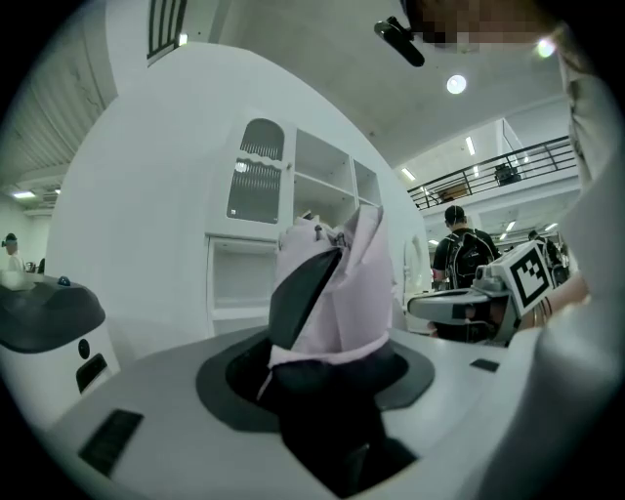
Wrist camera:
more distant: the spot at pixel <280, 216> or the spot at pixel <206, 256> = the spot at pixel <280, 216>
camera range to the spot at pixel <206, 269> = 15.0 inches
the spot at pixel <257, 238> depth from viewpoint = 18.0 inches
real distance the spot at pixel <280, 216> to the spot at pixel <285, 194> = 3.6 inches
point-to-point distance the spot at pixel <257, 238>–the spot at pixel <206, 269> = 7.2 inches
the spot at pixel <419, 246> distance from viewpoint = 57.5 inches
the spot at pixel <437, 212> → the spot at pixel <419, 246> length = 67.3 inches
